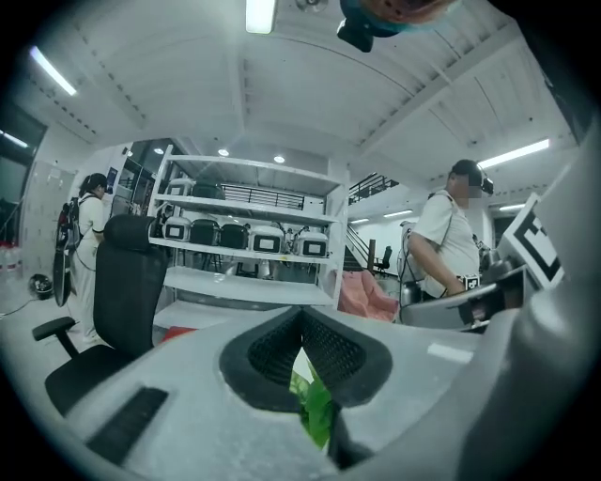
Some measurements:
Operator: Tell me how far into the scene the surface at (260, 306) sits, measured from the camera. Give it in meters.
Robot: About 1.84 meters.
Operator: What's the distance from my viewpoint to the surface at (268, 184) in meters?
Robot: Roughly 1.76 meters from the viewpoint.
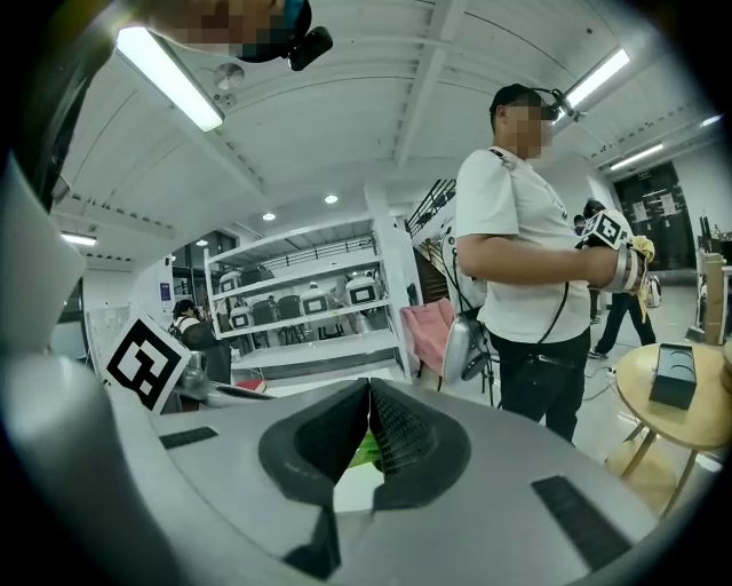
Operator: Tell me how far into the scene the surface at (313, 174) sits, measured from the camera. Give it in meters.
Robot: About 2.08 meters.
Operator: What's the distance from my viewpoint to the surface at (281, 309) in meters?
Robot: Roughly 1.79 meters from the viewpoint.
